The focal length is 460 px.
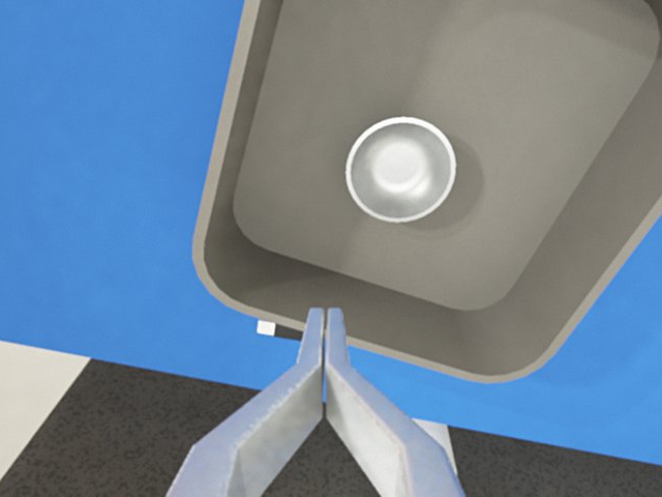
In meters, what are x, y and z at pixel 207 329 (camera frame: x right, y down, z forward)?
(-0.122, 0.080, 0.451)

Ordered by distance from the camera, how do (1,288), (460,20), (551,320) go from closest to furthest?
(460,20) < (551,320) < (1,288)

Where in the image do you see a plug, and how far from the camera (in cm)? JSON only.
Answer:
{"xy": [279, 330], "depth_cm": 42.5}

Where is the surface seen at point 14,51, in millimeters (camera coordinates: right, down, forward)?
(-231, -144, 336)

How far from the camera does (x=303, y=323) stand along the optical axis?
1.092 feet

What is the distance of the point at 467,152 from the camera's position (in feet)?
1.16

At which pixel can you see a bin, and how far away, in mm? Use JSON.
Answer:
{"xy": [523, 136], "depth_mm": 344}

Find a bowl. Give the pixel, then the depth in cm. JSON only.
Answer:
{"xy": [400, 170], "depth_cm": 35.7}

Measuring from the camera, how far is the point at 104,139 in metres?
0.36

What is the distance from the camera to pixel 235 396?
746mm

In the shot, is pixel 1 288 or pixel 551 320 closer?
pixel 551 320

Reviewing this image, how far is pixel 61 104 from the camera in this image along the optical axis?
0.35 m

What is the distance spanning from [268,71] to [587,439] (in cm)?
49.5

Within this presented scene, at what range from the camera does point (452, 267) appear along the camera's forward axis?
0.40 meters

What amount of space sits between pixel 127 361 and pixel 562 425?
46.4 cm

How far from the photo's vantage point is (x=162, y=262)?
1.367 ft

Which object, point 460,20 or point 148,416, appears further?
point 148,416

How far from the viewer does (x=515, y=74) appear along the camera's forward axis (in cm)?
32.4

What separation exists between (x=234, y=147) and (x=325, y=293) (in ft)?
0.45

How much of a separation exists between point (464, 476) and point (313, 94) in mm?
629
